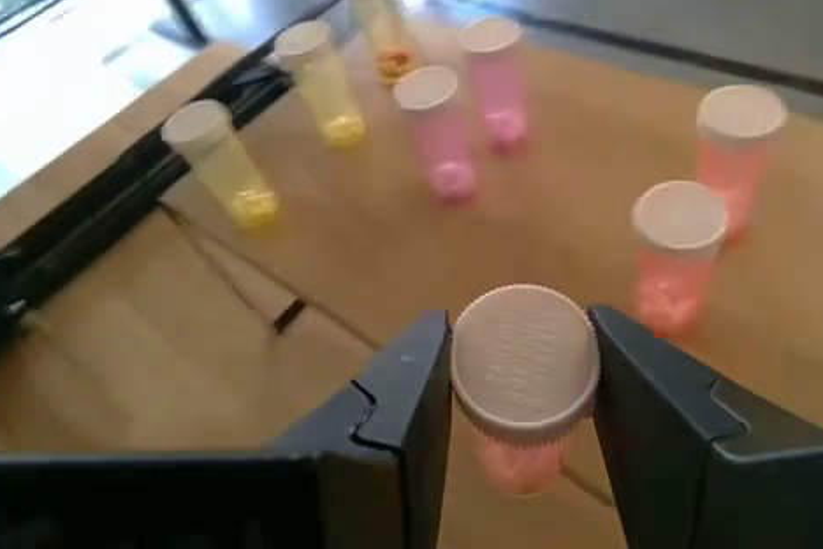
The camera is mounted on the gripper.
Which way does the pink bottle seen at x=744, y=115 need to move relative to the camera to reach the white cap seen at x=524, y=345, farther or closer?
closer
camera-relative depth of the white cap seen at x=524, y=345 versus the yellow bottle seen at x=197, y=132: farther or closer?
closer
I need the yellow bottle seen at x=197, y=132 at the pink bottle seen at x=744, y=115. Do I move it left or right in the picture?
right
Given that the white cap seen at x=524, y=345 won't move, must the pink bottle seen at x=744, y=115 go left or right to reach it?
left
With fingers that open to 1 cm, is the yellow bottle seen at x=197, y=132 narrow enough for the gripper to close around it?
no
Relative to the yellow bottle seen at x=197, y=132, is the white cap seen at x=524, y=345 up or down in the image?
down
